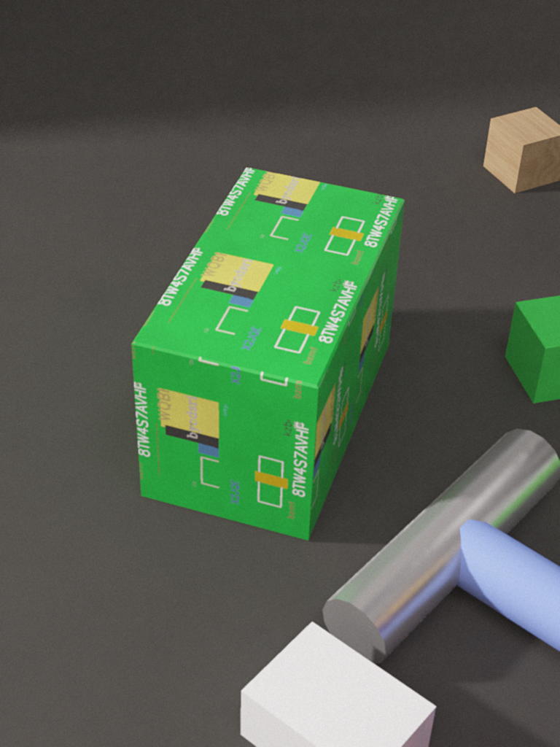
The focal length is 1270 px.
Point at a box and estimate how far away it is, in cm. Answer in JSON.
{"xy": [267, 351], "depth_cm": 43.1}
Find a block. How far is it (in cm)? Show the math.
Position in the image: (523, 149)
Edge pixels: (521, 111), (521, 190)
Span in the image = 190 − 111 = 79 px
Physical span ≈ 4.2 cm
Distance = focal length × physical span / span in the image = 1270 × 4.2 / 79 = 67.5 cm
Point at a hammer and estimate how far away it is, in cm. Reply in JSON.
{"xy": [459, 555], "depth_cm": 43.9}
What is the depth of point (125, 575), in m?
0.455
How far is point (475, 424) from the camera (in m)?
0.520
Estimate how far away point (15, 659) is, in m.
0.427
